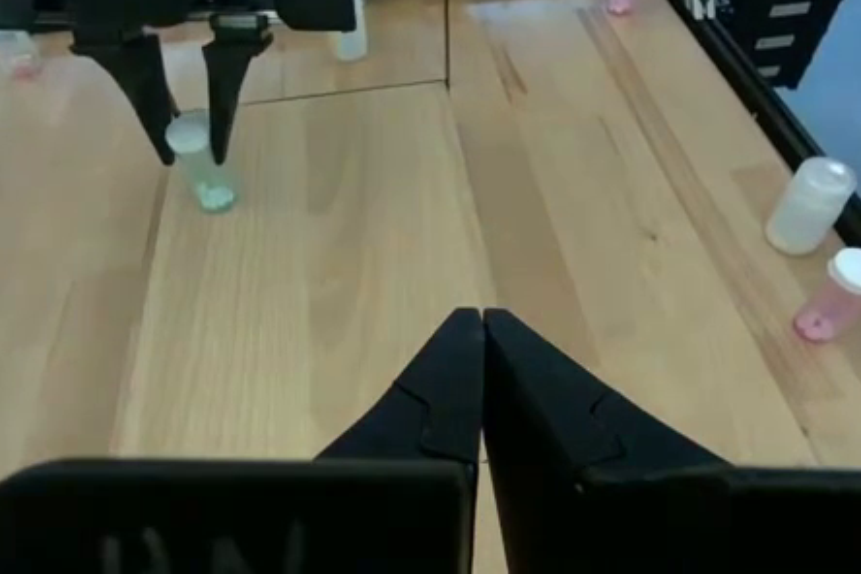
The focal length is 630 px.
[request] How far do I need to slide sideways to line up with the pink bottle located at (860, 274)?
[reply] About 8.6 in to the right, I think.
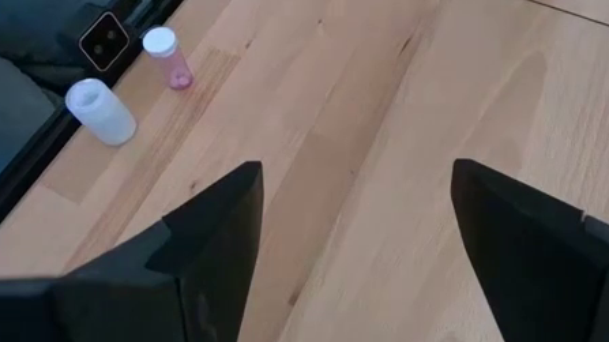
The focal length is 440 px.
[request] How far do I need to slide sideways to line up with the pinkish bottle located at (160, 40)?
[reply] About 5.8 in to the left, I think.
